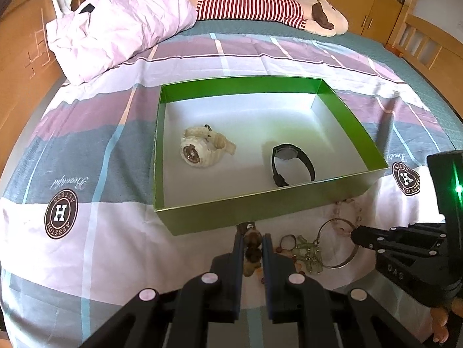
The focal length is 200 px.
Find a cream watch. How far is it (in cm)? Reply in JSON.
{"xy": [202, 147], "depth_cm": 24.4}
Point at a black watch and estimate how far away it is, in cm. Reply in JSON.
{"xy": [293, 167], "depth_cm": 29.2}
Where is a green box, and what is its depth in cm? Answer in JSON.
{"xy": [218, 217], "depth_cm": 20.3}
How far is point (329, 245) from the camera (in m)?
0.238
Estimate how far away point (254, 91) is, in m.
0.309
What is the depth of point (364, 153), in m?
0.262
